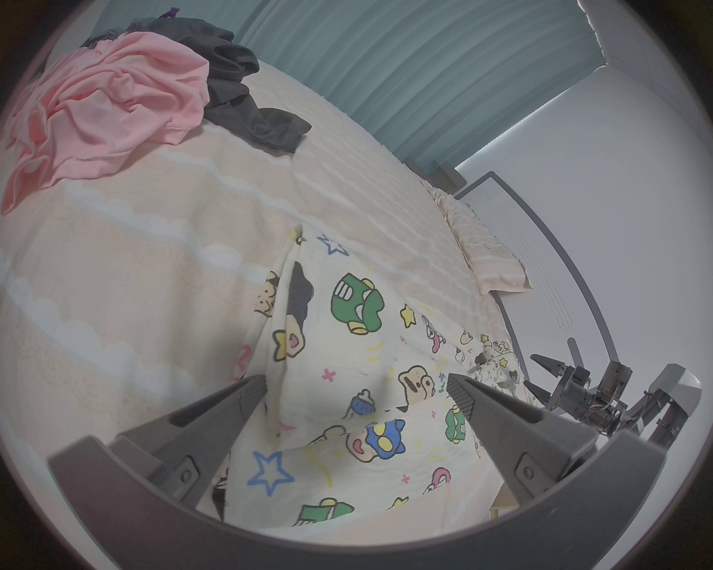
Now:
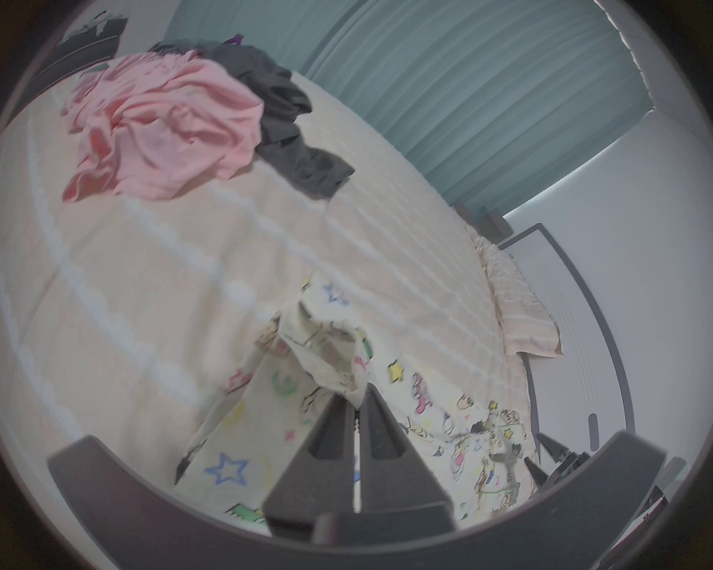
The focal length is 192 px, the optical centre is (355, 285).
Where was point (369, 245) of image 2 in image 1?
[342, 197]
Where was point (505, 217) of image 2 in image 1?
[456, 169]
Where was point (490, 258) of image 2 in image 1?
[449, 208]
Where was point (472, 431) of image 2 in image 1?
[478, 363]
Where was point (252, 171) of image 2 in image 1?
[203, 134]
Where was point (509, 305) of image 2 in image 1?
[475, 248]
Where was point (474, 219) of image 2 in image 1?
[425, 174]
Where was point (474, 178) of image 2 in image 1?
[422, 133]
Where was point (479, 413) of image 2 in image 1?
[477, 346]
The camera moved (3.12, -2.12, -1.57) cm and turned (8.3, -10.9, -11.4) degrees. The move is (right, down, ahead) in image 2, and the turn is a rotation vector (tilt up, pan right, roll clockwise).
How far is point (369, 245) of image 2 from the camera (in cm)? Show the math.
Same point in image 1: (342, 197)
Lens distortion: small
Without the rotation = (342, 197) rotated by (-8.3, 10.9, 11.4) degrees = (393, 231)
Shift in x = 393 − 369 = 24 px
Pixels from centre = 393 − 355 = 38 px
Depth = (focal length × move right − pixels from centre × move ahead) / shift = (192 × 3.12 − 38 × (-1.57)) / 24 = (599.04 − (-59.66)) / 24 = 658.7 / 24 = 27.4 cm
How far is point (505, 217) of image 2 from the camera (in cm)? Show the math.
Same point in image 1: (456, 169)
Lens distortion: too large to triangulate
Depth by eye ≈ 128.2 cm
